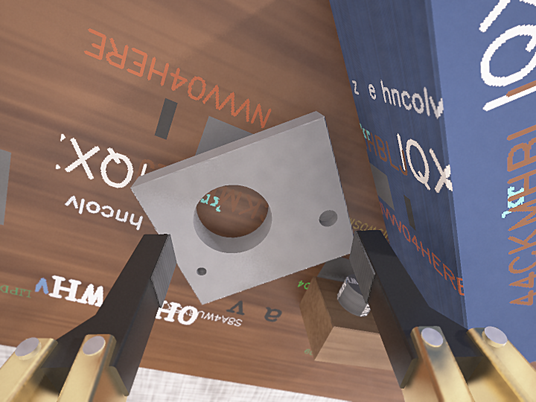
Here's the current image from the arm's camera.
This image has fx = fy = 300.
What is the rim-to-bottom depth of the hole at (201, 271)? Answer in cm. 0.5 centimeters.
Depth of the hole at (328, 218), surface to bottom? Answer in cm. 0.5 centimeters.
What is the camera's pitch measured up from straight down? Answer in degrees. 27°.
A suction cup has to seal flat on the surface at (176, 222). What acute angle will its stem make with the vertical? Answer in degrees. 0°.
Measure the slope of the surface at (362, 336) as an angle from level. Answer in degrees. 1°.
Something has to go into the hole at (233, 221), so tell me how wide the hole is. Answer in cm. 3.4 centimeters.
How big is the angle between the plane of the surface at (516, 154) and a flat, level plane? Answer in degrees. 0°.
